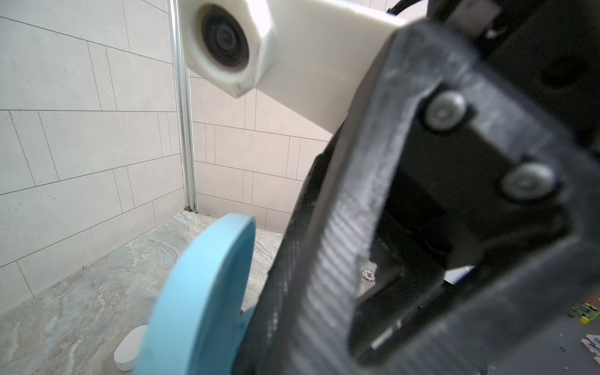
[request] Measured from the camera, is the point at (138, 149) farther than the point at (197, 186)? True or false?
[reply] False.
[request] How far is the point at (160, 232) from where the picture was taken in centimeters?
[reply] 66.3 cm.
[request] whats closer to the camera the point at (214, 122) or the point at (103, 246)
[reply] The point at (103, 246).
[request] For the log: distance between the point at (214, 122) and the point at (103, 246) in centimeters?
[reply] 46.5 cm.
